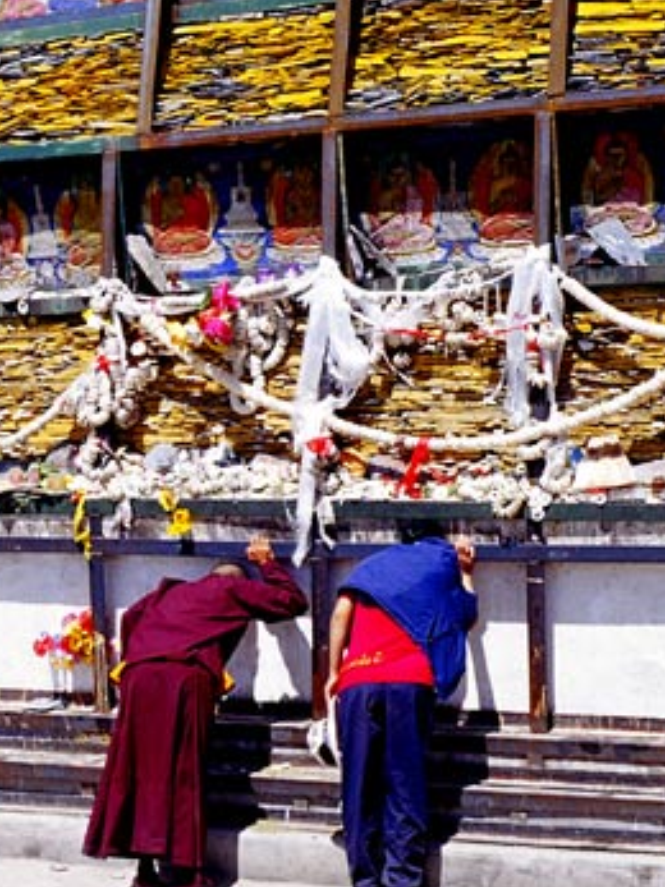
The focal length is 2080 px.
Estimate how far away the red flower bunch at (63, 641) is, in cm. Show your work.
Opposite edges: (32, 642), (97, 642)
Physical size ≈ 27.7 cm
Size in the image = 97 - 32 = 65 px
Depth = focal length × physical size / size in the image = 2080 × 27.7 / 65 = 886.4 cm
